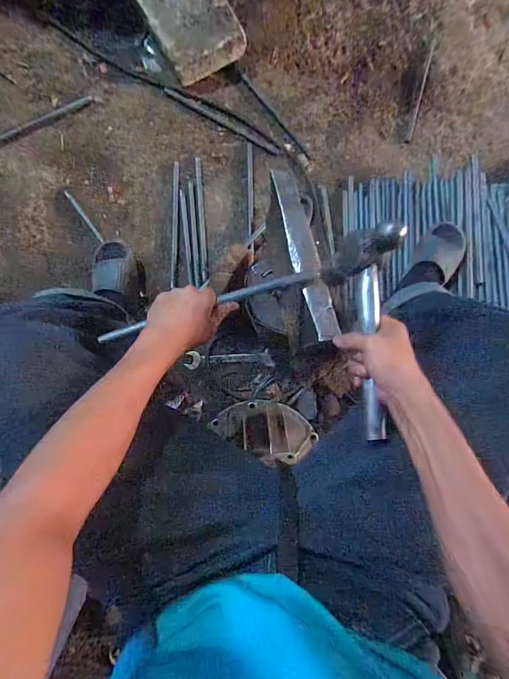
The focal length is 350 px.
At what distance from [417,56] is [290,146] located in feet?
1.629

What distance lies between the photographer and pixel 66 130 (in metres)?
0.907

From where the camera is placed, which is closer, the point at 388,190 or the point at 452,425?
the point at 452,425

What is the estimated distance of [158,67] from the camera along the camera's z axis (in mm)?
927

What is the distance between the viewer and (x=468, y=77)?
3.367ft

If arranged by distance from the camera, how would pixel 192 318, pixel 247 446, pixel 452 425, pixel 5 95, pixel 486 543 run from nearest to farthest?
pixel 486 543
pixel 452 425
pixel 192 318
pixel 247 446
pixel 5 95

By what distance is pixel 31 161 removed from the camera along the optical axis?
0.885 meters

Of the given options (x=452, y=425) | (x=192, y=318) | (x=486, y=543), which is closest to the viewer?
(x=486, y=543)

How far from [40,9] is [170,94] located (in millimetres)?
398

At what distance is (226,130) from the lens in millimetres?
942

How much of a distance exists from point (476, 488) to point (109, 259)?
0.772 meters

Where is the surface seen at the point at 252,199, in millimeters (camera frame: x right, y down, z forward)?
(-7, -372, 927)

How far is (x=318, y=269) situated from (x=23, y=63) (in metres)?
0.984

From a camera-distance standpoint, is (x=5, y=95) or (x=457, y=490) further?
(x=5, y=95)

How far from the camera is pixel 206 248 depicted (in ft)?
2.939

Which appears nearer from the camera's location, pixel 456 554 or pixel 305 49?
pixel 456 554

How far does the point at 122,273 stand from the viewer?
2.636ft

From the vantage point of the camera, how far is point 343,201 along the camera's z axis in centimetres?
95.0

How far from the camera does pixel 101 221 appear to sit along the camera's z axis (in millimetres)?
888

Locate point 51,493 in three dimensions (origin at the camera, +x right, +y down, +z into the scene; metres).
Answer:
(-0.158, 0.120, 0.272)

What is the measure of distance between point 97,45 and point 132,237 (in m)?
0.536

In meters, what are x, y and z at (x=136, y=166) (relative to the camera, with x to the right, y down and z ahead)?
(-0.311, -0.454, 0.917)

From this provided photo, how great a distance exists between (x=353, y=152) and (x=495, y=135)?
45.9cm
